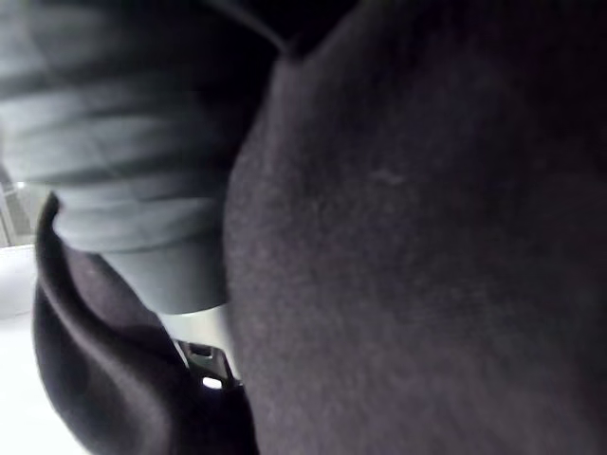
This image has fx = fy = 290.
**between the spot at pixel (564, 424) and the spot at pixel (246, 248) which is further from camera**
The spot at pixel (246, 248).

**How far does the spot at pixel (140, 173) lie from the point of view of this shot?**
Approximately 5.3 centimetres.

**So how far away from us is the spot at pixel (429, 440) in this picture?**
Approximately 5.2 centimetres.

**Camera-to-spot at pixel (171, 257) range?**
Approximately 6.1 centimetres.

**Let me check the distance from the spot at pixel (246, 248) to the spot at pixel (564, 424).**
Approximately 6.2 centimetres.

